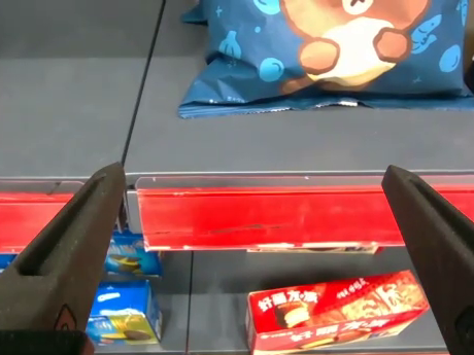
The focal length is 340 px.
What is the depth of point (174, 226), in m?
0.201
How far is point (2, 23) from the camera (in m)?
0.317
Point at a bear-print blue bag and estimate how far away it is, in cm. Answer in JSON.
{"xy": [327, 51], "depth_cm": 19.4}
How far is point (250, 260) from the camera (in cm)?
60.4
